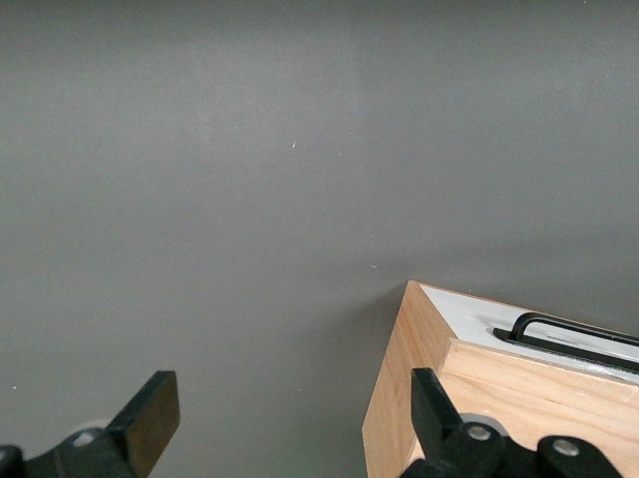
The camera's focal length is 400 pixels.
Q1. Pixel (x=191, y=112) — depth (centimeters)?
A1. 55.5

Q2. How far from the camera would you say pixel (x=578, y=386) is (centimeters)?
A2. 38.4

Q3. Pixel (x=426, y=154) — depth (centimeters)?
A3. 55.8

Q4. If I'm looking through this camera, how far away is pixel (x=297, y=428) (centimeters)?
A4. 64.4

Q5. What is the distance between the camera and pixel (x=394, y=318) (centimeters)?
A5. 60.5

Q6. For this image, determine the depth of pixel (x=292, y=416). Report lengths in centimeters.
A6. 64.0

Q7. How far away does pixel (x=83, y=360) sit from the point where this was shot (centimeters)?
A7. 63.2

